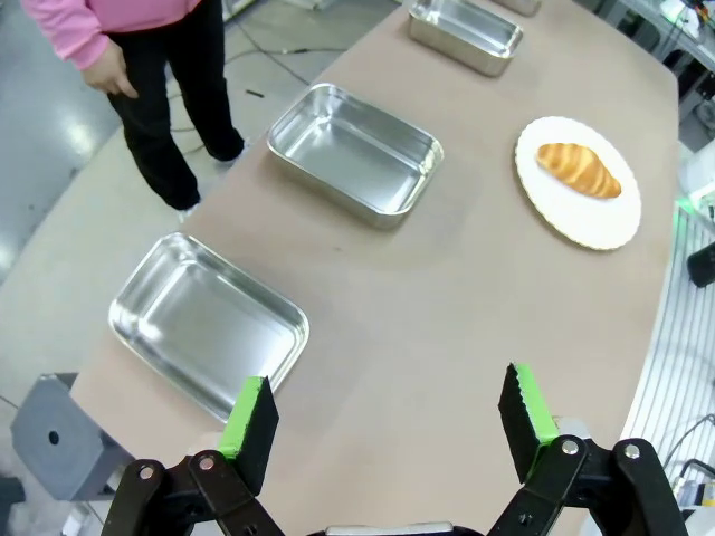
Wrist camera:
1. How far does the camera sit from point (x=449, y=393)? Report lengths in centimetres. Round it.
41
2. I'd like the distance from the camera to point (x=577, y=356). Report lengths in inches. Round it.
17
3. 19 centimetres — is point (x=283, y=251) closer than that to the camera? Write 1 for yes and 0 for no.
0
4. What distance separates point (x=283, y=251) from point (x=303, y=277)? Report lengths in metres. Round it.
0.04
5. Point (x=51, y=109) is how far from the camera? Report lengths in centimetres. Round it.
120
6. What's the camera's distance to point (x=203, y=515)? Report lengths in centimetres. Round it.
9
